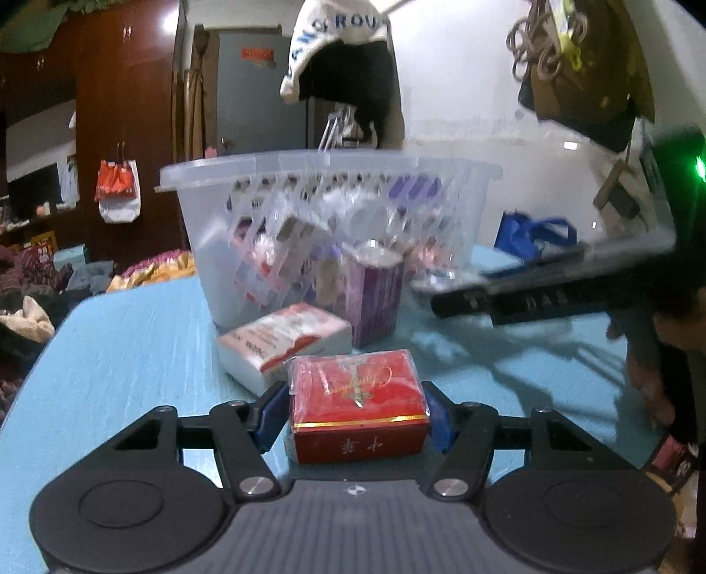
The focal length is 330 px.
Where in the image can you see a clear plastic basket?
[330,177]

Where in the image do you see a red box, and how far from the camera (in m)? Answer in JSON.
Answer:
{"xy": [357, 405], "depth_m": 0.129}

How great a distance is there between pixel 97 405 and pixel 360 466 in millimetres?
169

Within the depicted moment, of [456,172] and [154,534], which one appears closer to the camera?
[154,534]

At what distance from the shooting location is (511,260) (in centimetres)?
42.9

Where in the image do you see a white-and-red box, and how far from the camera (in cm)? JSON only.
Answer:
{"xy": [281, 340], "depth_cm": 18.7}

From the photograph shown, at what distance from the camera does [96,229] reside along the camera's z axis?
1801mm

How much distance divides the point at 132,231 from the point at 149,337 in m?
2.299

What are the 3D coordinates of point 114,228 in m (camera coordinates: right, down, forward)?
(-1.721, -0.627, 1.864)

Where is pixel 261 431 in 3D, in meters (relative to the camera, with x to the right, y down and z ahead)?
(-0.031, 0.040, 0.104)

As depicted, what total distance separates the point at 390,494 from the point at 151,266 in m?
1.289

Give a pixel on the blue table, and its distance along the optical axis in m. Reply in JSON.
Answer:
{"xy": [122, 336], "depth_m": 0.232}

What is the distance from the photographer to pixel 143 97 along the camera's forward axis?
1557mm

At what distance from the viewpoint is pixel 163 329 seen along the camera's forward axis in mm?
245

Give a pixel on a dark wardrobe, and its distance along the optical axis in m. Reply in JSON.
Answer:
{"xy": [122, 110], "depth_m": 1.528}

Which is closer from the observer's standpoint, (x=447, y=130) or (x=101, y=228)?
(x=447, y=130)

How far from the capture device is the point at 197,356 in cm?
21.4

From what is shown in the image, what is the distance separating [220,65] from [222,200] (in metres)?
2.717

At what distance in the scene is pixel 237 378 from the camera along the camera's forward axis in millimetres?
186

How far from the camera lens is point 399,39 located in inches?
42.21

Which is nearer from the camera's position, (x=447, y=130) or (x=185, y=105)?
(x=447, y=130)

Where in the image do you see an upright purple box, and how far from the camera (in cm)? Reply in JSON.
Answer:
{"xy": [375, 295], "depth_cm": 21.0}

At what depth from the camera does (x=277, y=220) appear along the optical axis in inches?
8.12
